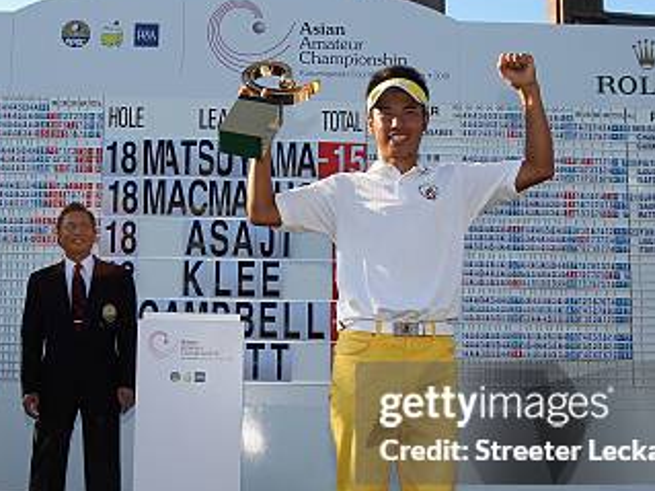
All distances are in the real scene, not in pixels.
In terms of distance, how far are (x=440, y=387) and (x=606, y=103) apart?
4.10 meters

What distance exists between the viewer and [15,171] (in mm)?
5683

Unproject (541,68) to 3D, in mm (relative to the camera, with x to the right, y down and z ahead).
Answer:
(1336, -1109, 6144)

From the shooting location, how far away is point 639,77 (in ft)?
20.5

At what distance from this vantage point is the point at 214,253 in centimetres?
572

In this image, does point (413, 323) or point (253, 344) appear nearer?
point (413, 323)

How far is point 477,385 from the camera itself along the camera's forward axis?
594 centimetres

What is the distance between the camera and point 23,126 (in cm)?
573

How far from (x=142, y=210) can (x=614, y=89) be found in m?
3.09

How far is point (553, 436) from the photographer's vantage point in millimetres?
6156

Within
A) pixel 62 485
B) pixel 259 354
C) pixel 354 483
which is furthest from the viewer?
pixel 259 354

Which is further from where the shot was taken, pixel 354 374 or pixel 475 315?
pixel 475 315

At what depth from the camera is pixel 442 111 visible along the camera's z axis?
605cm

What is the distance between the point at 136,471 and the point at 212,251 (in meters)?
2.51

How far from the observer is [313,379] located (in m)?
5.75

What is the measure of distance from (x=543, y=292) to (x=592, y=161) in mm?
901

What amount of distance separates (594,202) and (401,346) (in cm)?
388

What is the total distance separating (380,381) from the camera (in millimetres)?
2547

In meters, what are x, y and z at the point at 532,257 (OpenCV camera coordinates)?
(1.27, 0.08, 6.01)

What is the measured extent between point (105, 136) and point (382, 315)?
11.9 ft

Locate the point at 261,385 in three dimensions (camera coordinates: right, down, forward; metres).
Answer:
(-0.40, 0.85, 5.70)

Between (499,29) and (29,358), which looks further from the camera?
(499,29)

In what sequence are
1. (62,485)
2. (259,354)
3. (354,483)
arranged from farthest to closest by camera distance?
1. (259,354)
2. (62,485)
3. (354,483)
